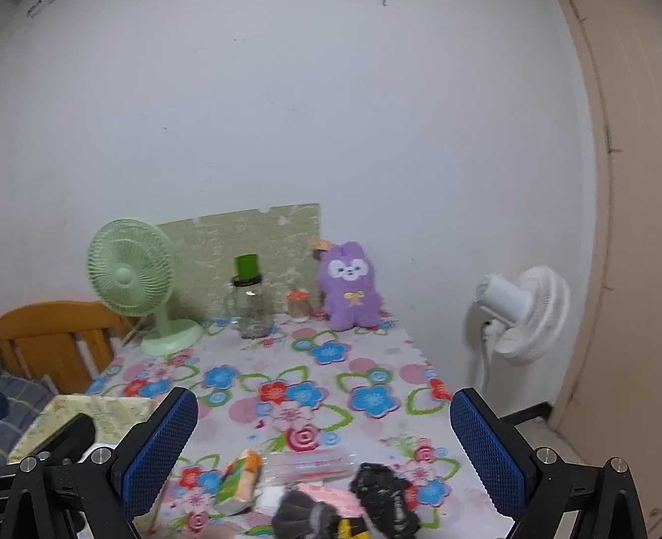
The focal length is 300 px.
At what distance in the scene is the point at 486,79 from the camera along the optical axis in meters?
0.702

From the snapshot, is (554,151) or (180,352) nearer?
(180,352)

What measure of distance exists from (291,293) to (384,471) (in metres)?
0.489

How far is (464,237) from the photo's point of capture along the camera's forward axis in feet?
2.699

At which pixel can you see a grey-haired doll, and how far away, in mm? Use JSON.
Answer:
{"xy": [307, 518], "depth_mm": 197}

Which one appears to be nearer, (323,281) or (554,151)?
(323,281)

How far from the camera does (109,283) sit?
50.4cm

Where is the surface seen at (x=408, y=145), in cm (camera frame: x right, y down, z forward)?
(20.6, -33.2, 74.1)

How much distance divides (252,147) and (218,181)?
0.119 metres

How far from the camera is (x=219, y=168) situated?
0.699 metres

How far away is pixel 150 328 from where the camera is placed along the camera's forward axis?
0.741 meters

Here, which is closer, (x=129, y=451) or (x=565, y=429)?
(x=129, y=451)

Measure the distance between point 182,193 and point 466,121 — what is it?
80.1 cm

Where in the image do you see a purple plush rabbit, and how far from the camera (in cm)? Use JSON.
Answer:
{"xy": [351, 286], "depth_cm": 68.7}

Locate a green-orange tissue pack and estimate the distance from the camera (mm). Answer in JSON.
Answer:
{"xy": [238, 483], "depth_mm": 241}

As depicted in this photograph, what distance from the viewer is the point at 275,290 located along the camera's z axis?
0.796 meters

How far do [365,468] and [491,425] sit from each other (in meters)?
0.267

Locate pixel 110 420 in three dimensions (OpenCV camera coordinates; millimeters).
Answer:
(-309, 200, 299)

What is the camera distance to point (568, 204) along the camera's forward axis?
835 mm

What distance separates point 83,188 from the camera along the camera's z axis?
639 mm

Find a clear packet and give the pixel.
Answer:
(312,466)

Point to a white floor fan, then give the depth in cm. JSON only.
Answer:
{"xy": [523, 316], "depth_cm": 67.9}
